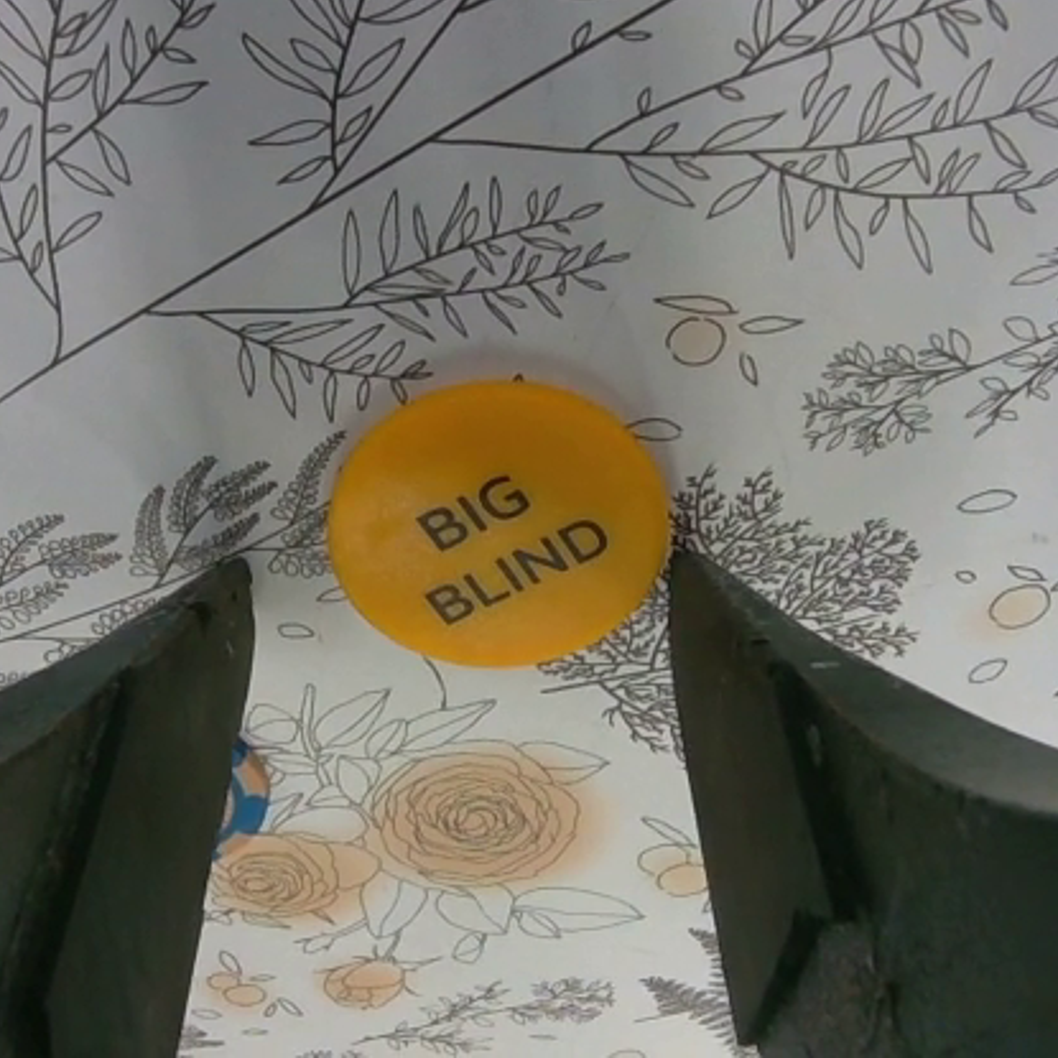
Estimate the yellow button's real width, not how big it looks in the image. No need to be exact. Don't use digits. five centimetres
Please report the distance between the lens and the yellow button. No need to be exact. Don't use digits. fourteen centimetres
